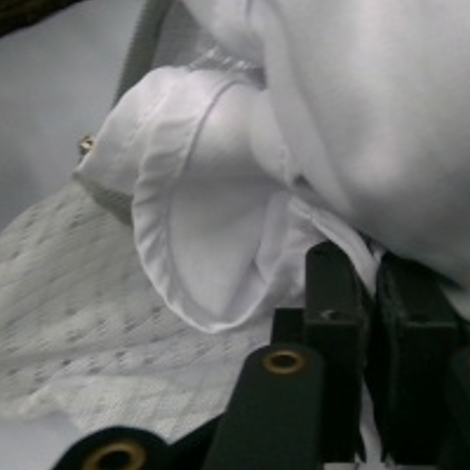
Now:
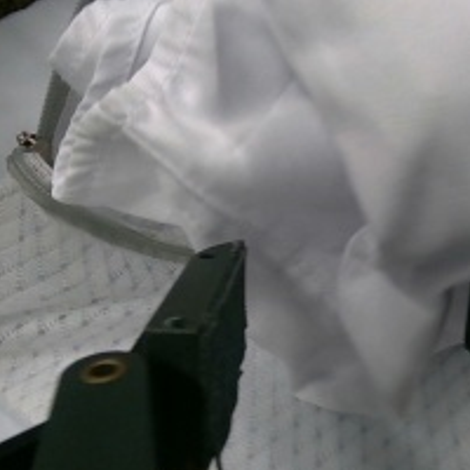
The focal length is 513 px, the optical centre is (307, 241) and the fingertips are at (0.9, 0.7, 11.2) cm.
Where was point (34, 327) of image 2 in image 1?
[84, 365]
